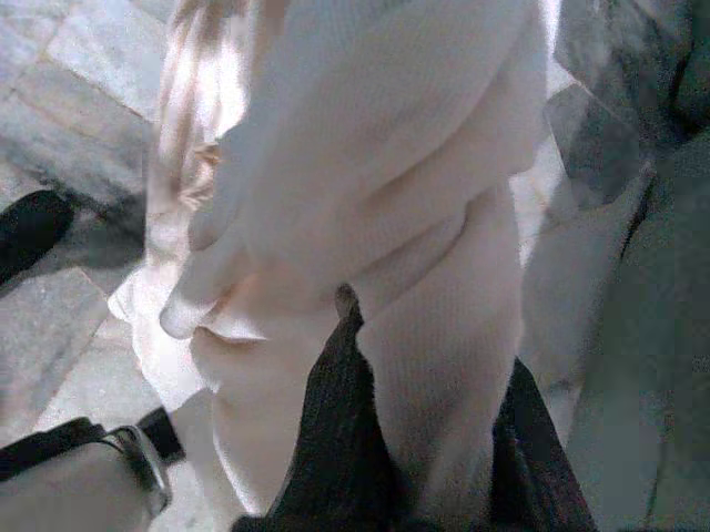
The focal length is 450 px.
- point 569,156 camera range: 84.3 centimetres
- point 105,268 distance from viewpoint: 59.7 centimetres
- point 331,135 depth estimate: 6.5 centimetres
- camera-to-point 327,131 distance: 6.6 centimetres
